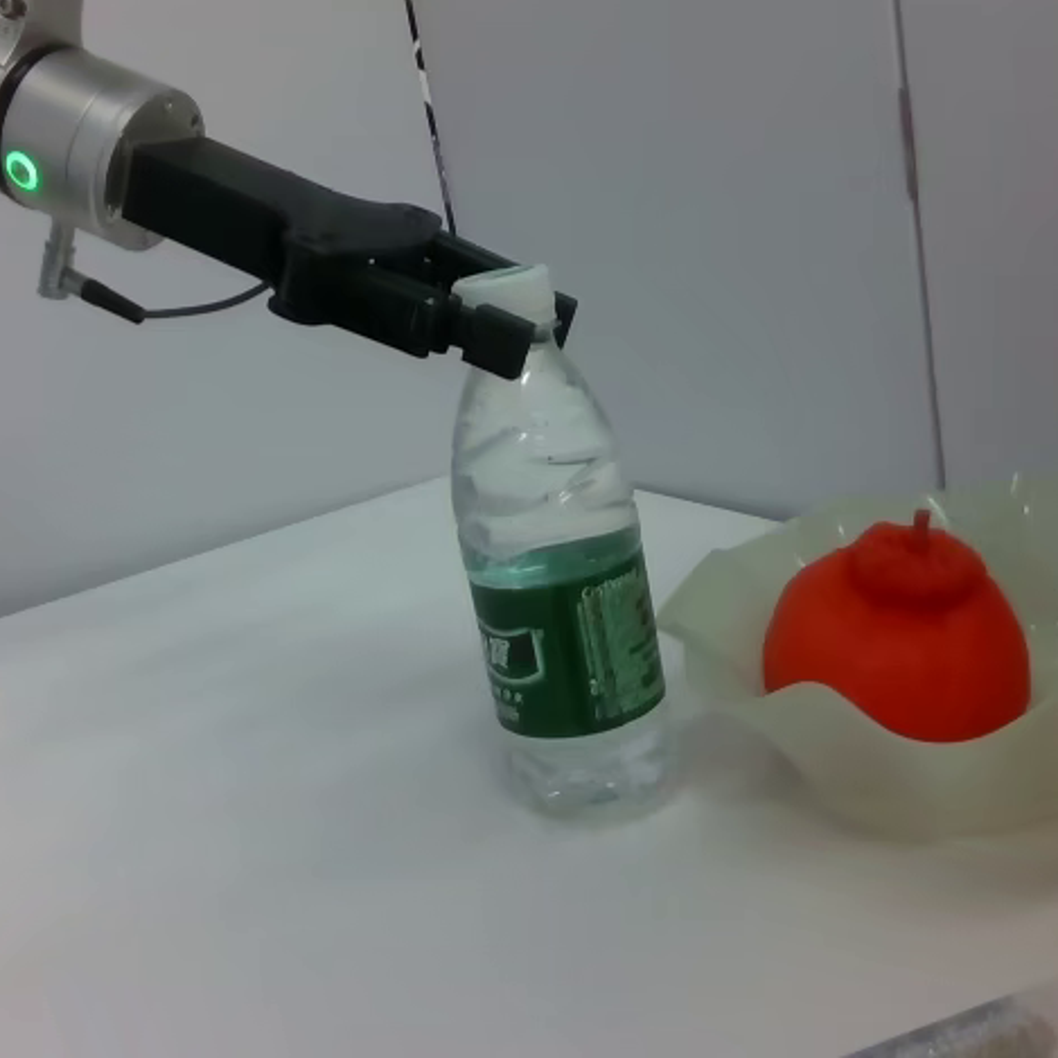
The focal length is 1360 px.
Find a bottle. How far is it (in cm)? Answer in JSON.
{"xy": [544, 504], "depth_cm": 42.7}
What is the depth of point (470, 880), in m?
0.44
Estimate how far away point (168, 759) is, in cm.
58.1
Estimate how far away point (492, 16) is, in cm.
82.2
